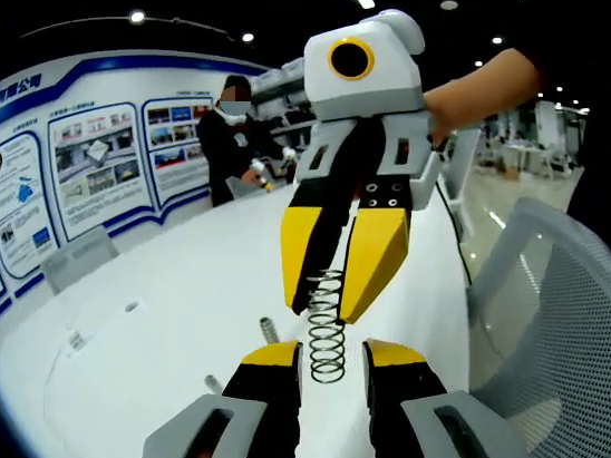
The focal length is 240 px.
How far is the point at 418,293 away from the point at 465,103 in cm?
26.7

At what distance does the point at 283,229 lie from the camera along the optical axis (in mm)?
111

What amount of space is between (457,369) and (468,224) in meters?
0.899

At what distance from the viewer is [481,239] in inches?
73.72

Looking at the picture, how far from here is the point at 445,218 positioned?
54.5 centimetres

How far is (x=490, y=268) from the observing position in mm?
250

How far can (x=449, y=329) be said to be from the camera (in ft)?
0.758

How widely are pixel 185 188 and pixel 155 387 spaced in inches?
94.72

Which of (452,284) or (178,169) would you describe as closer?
(452,284)

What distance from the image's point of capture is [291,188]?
140.0cm

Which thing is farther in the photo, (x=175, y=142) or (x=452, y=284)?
(x=175, y=142)

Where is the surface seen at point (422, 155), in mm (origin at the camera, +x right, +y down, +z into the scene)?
(59, -38, 106)

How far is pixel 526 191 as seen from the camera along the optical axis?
2.750 metres

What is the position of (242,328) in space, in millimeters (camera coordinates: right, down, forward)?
(-95, 145, 318)

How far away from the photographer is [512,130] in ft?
11.732

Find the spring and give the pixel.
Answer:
(328, 331)

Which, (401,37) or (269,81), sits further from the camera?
(269,81)

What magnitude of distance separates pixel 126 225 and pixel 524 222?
7.996 feet
